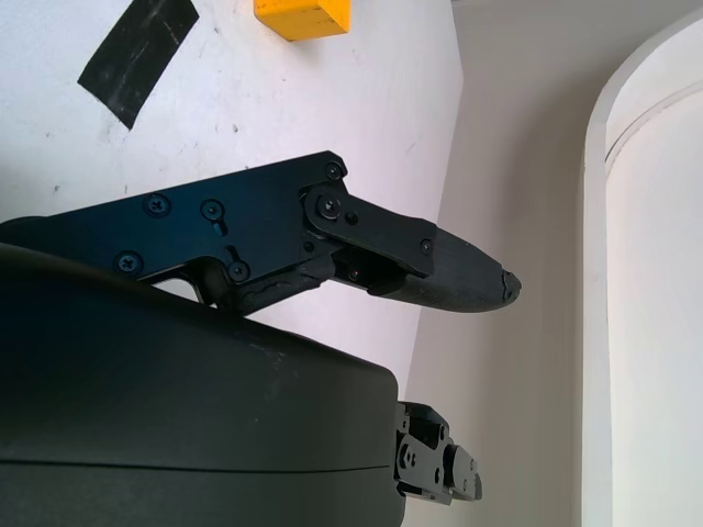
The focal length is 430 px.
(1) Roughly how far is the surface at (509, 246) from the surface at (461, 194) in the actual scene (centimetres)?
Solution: about 14.8 centimetres
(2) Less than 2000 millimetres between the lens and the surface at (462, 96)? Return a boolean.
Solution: true
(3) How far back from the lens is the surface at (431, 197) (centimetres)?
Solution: about 74.8 centimetres
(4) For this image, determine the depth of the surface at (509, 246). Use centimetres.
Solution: about 89.4 centimetres
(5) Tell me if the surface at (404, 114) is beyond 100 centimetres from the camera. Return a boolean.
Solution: false
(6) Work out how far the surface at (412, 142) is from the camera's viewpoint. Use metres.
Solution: about 0.628 metres
